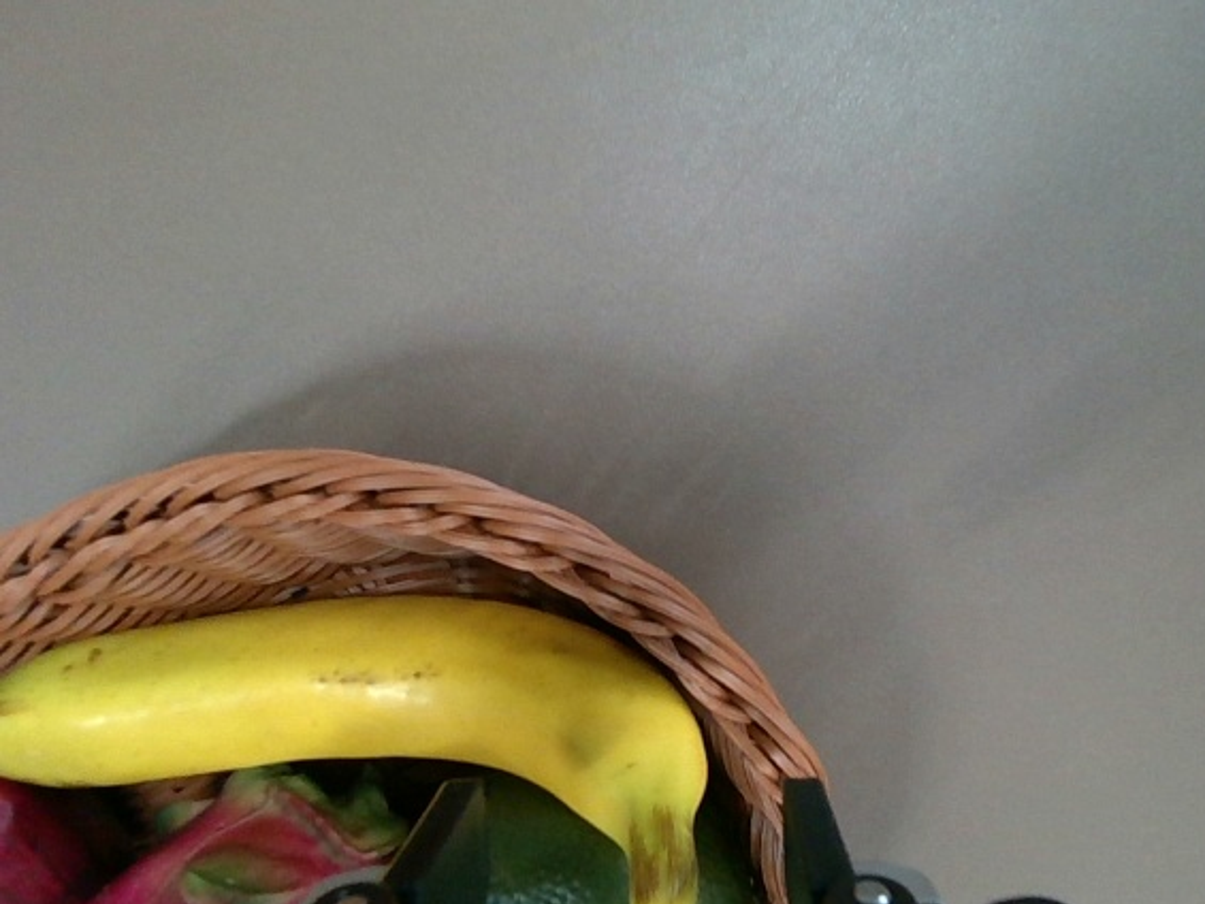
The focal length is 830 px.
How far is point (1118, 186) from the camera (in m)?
0.22
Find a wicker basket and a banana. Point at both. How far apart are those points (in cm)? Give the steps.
Wicker basket: pixel (210, 534), depth ≈ 18.3 cm
Banana: pixel (508, 687), depth ≈ 18.5 cm
Offset in the image plane ≈ 7.5 cm
Depth offset = 18.5 - 18.3 = 0.2 cm
Distance = sqrt(offset in the image plane^2 + depth offset^2) = sqrt(7.5^2 + 0.2^2) = 7.5 cm
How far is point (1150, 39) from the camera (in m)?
0.21
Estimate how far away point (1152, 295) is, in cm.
22.9
